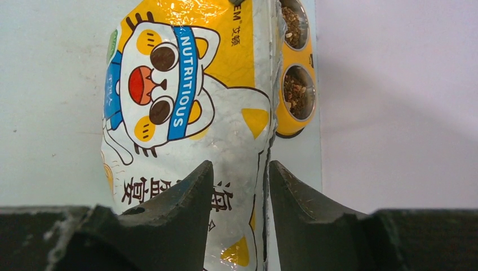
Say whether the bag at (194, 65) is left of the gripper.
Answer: Yes.
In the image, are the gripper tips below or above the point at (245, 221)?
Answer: Above.
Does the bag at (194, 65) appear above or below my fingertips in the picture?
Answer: Above.
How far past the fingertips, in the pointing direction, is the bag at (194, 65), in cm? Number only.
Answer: 8.7
